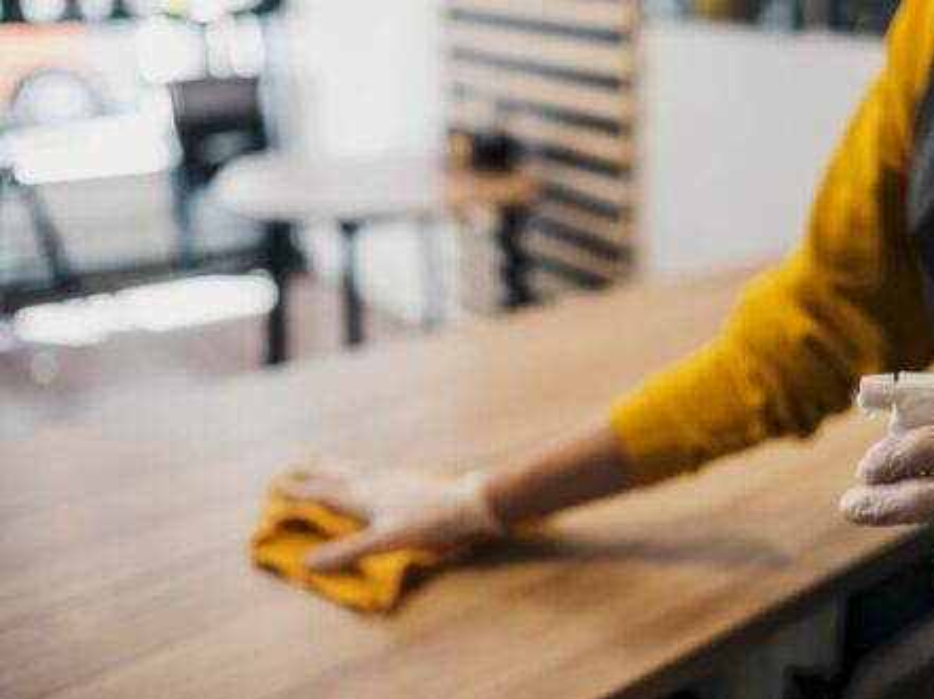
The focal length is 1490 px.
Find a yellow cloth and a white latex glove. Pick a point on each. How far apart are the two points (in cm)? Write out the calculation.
Yellow cloth: pixel (320, 528), depth ≈ 127.2 cm
White latex glove: pixel (394, 511), depth ≈ 124.9 cm
Offset across the image ≈ 6.9 cm
Depth offset = 127.2 - 124.9 = 2.3 cm
Straight-line distance = sqrt(offset across the image^2 + depth offset^2) = sqrt(6.9^2 + 2.3^2) = 7.3 cm
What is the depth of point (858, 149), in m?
1.24
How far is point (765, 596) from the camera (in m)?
1.23
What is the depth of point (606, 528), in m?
1.31
